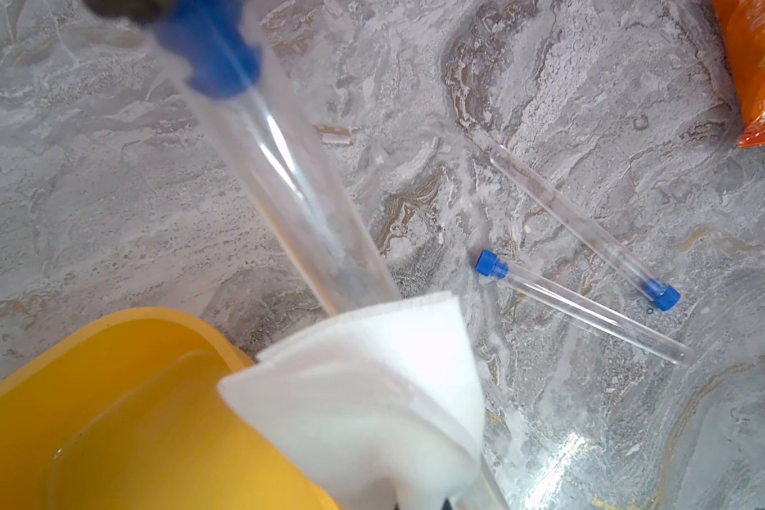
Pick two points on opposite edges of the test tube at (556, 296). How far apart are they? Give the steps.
True size ≈ 16.3 cm
Opposite edges: (478, 259), (692, 361)
Size in the image = √((692 - 478)² + (361 - 259)²) = 237 px
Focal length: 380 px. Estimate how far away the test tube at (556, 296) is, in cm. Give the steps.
Distance = focal length · true size / size in the image = 380 · 16.3 / 237 = 26.1 cm
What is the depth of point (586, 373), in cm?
25.9
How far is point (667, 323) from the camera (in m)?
0.269
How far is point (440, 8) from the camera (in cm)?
29.5
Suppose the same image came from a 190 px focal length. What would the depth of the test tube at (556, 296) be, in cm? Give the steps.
Distance = focal length · true size / size in the image = 190 · 16.3 / 237 = 13.1 cm
